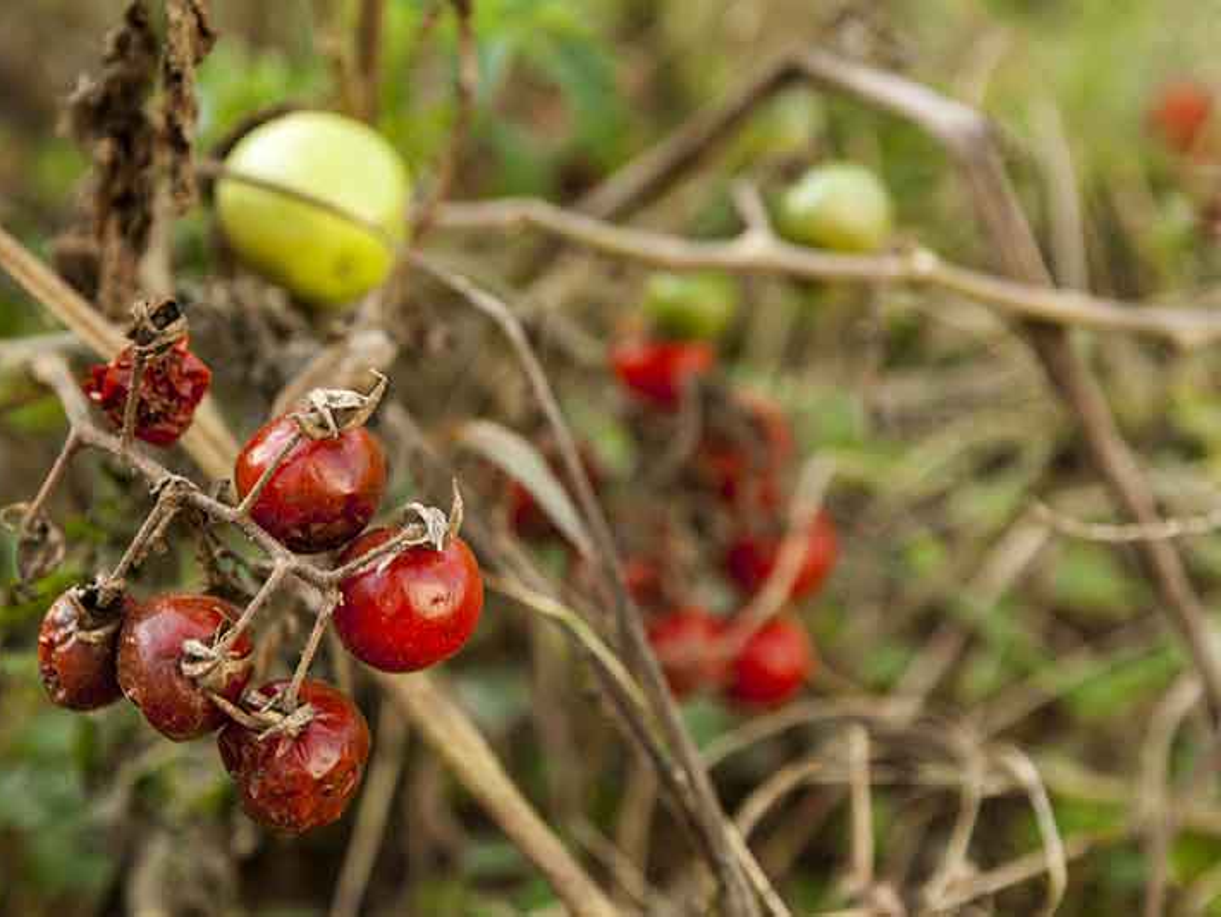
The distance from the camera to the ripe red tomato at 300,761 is 0.33 meters.
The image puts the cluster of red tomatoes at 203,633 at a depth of 0.33 meters.
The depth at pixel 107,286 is 0.46 meters.
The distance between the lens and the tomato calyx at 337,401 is 0.34 meters.
